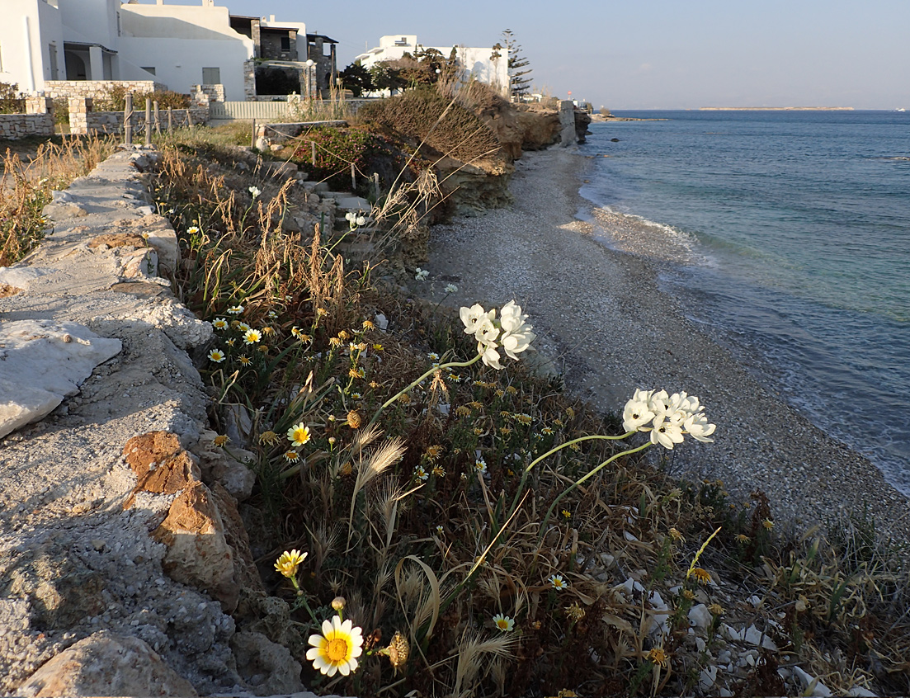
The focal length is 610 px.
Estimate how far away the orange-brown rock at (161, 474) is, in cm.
194.3
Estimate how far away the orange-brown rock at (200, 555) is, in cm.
172.1
